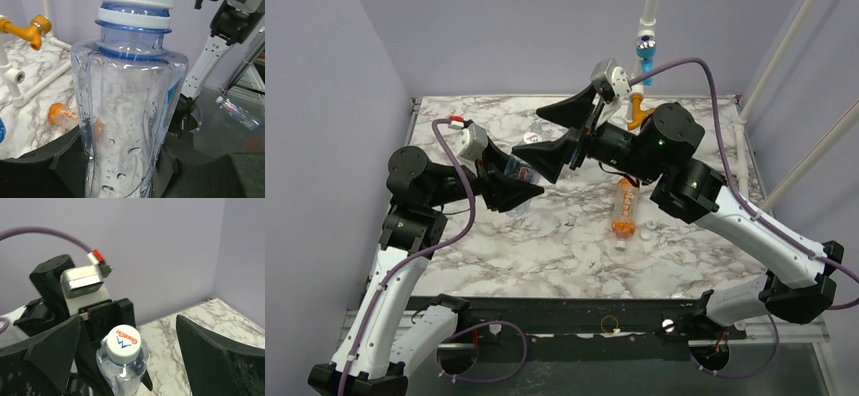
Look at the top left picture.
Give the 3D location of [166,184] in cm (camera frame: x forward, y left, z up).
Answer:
(7.8, -1.5, -3.8)

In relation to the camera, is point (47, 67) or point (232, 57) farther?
point (232, 57)

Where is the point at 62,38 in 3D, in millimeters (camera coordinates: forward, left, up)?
(911, 363, 313)

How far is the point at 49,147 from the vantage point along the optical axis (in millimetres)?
84

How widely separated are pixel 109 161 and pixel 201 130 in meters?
0.655

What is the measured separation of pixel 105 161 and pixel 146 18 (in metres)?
0.069

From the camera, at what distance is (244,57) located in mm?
767

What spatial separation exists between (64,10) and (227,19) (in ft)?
2.271

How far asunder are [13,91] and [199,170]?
60.3 cm

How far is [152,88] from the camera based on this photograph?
0.235ft

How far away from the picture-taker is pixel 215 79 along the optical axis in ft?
2.889

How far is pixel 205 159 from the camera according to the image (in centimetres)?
6.7

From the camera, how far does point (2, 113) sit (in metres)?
0.547

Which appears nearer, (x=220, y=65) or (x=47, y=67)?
(x=47, y=67)

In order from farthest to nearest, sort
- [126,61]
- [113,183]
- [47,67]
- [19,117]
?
[47,67]
[19,117]
[113,183]
[126,61]

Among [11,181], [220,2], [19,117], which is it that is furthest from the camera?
[220,2]

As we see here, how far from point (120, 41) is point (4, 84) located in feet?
2.356

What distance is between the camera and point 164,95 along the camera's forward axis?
2.99 inches

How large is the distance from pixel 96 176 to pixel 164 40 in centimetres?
78.2

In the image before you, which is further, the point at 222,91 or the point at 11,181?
the point at 222,91

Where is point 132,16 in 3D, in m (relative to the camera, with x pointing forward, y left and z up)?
(0.067, 0.000, 0.031)

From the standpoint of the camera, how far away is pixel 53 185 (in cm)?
6.6

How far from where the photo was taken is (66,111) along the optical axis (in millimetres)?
538
